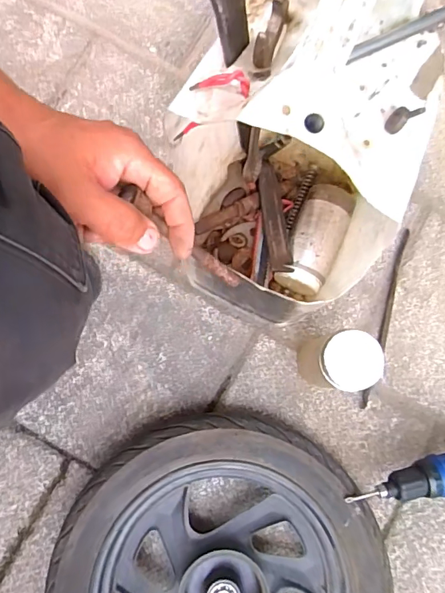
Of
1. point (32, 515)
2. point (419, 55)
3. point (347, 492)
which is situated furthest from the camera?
point (32, 515)

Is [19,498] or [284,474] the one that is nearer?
[284,474]

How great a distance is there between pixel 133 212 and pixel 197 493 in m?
0.37

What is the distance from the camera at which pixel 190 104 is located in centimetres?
33.5

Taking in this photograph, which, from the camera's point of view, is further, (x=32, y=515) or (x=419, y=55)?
(x=32, y=515)

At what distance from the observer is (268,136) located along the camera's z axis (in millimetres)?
568

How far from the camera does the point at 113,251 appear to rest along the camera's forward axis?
575 millimetres

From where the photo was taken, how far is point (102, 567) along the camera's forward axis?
46.6 cm

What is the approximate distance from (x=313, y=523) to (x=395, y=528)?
4.60 inches

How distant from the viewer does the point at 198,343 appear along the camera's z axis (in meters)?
0.56

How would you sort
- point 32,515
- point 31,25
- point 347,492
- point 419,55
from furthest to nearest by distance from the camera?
point 31,25 → point 32,515 → point 347,492 → point 419,55

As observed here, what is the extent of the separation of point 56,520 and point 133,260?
322 mm

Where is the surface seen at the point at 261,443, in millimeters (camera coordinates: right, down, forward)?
(42, 158, 486)

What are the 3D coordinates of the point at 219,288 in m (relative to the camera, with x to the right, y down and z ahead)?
(-0.003, -0.009, 0.502)

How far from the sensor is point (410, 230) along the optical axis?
1.920 feet

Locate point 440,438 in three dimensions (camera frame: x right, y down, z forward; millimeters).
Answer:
(264, 172, 547)

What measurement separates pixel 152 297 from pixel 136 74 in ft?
1.00

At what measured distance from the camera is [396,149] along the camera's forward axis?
32.4 cm

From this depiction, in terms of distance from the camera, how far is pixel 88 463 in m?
0.54

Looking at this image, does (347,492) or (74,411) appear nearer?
(347,492)

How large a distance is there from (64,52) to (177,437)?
52.6cm

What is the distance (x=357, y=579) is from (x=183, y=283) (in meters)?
0.38

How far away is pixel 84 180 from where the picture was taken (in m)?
0.28
